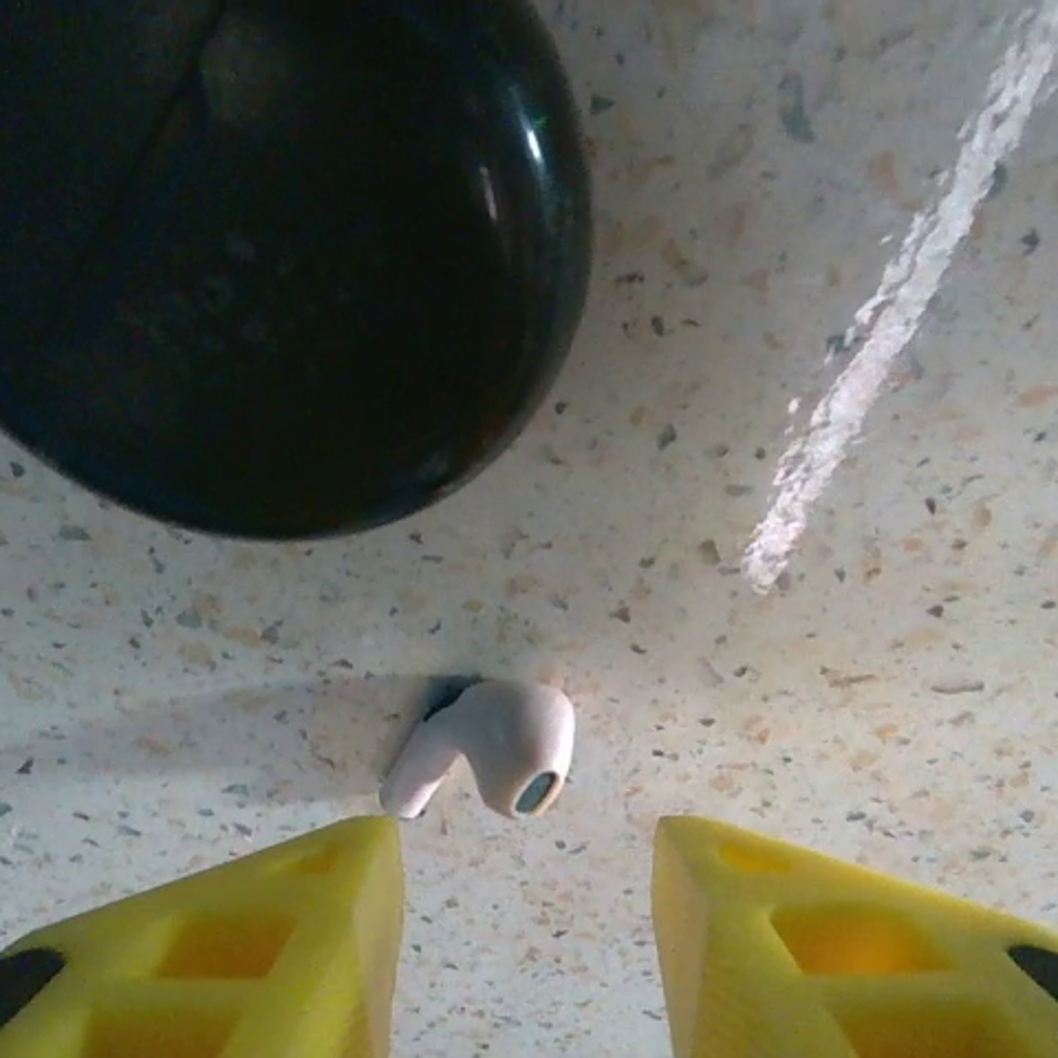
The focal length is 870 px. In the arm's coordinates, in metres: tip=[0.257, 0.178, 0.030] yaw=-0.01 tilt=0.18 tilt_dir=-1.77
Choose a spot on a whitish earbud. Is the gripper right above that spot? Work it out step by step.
Whitish earbud: pixel (514, 728)
Spot straight below the gripper: (528, 808)
Error right in the image ~ -0.001 m
Error up in the image ~ 0.007 m
Image right, in the arm's axes = (cos(yaw), sin(yaw)) = (cos(-0.01), sin(-0.01)) = (1.000, -0.010)
Image up, in the arm's axes = (-sin(yaw), cos(yaw)) = (0.010, 1.000)
Move = error right * image right + error up * image up = -0.001 * (1.000, -0.010) + 0.007 * (0.010, 1.000) = (-0.001, 0.007) m
Target = tip + move = (0.257, 0.178) + (-0.001, 0.007) = (0.256, 0.185) m
Distance to move = sqrt((-0.001)**2 + 0.007**2) = 0.007 m
Lined up (within 0.02 m)? 0.007 < 0.02, so yes
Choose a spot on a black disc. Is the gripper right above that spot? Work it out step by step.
Black disc: pixel (250, 258)
Spot straight below the gripper: (528, 808)
Error right in the image ~ -0.017 m
Error up in the image ~ 0.065 m
Image right, in the arm's axes = (cos(yaw), sin(yaw)) = (cos(-0.01), sin(-0.01)) = (1.000, -0.010)
Image up, in the arm's axes = (-sin(yaw), cos(yaw)) = (0.010, 1.000)
Move = error right * image right + error up * image up = -0.017 * (1.000, -0.010) + 0.065 * (0.010, 1.000) = (-0.016, 0.065) m
Target = tip + move = (0.257, 0.178) + (-0.016, 0.065) = (0.241, 0.243) m
Distance to move = sqrt((-0.016)**2 + 0.065**2) = 0.067 m
Lined up (within 0.02 m)? 0.067 >= 0.02, so no
